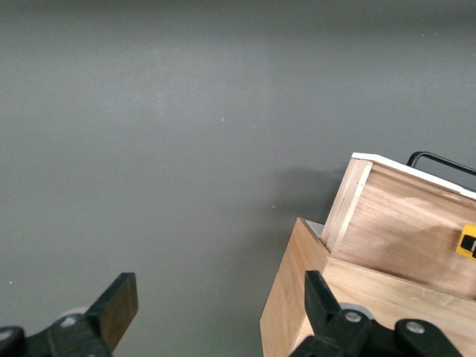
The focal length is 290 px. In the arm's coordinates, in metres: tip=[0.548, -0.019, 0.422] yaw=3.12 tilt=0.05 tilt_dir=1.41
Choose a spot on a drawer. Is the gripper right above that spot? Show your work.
Drawer: at (401, 223)
Spot straight below the gripper: (236, 182)
Offset right in the picture ≈ 0.274 m
Offset up in the picture ≈ -0.054 m
Picture right, in the arm's axes = (cos(yaw), sin(yaw)) = (cos(3.12), sin(3.12)) = (-1.000, 0.022)
Picture up, in the arm's axes = (-sin(yaw), cos(yaw)) = (-0.022, -1.000)
Move = offset right · picture right + offset up · picture up = 0.274 · (-1.000, 0.022) + (-0.054) · (-0.022, -1.000) = (-0.273, 0.060) m
New position = tip + move = (0.548, -0.019) + (-0.273, 0.060) = (0.275, 0.041) m
Distance to move = √((-0.273)² + 0.060²) = 0.280 m
Lined up (within 0.02 m)? 0.280 ≥ 0.02, so no
